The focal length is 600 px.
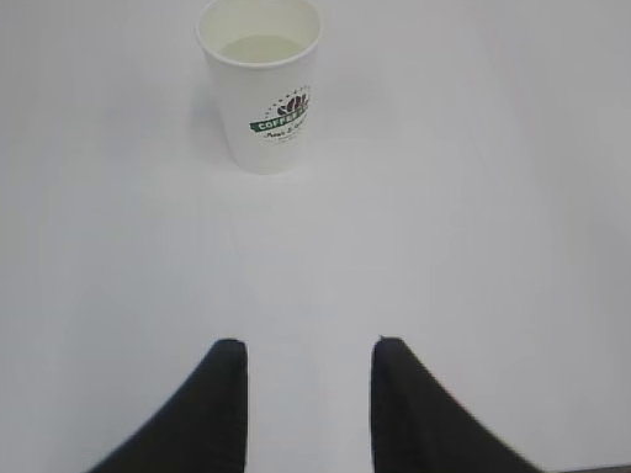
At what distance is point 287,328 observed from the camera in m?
0.394

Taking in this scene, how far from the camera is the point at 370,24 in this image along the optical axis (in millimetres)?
600

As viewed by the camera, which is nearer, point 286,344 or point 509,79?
point 286,344

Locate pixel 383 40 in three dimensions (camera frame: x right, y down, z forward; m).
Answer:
(0.066, -0.189, 0.584)

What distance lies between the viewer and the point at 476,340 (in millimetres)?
392

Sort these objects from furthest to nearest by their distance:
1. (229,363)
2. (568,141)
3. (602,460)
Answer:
(568,141) → (602,460) → (229,363)

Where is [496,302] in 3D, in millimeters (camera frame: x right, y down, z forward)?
(120, 44, 409)

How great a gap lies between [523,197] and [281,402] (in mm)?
241

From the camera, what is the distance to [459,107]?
1.729 ft

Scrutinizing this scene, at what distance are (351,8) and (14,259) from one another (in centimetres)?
40.1

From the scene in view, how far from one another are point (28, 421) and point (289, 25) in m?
0.317

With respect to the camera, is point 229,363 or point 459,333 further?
point 459,333

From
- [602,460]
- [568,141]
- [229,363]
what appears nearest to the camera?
[229,363]

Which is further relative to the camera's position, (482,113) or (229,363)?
(482,113)

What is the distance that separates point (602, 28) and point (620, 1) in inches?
2.29

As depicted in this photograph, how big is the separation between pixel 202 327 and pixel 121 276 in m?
0.072

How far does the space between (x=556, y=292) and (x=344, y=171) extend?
0.177 meters

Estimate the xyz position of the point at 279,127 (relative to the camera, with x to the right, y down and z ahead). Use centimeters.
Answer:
(-2.6, -7.9, 43.8)

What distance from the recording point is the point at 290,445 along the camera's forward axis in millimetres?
349

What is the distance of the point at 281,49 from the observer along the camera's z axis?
45.2 centimetres

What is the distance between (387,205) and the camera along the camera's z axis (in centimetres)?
45.9

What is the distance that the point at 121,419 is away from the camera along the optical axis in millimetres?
356

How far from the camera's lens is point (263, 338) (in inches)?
15.33
